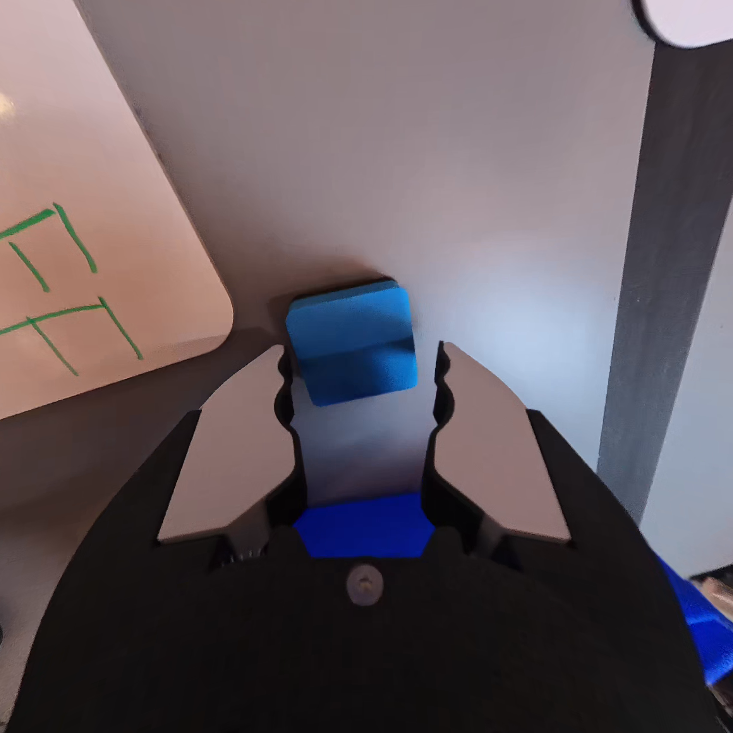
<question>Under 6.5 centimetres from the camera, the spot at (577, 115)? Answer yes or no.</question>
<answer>No</answer>
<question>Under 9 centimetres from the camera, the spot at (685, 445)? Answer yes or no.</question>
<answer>No</answer>
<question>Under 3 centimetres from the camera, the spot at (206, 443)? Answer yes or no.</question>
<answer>No</answer>
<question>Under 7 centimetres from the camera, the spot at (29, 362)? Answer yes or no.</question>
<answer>No</answer>
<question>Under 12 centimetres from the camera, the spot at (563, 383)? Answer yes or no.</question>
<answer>No</answer>
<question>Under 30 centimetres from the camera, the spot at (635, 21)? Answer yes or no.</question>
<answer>Yes</answer>
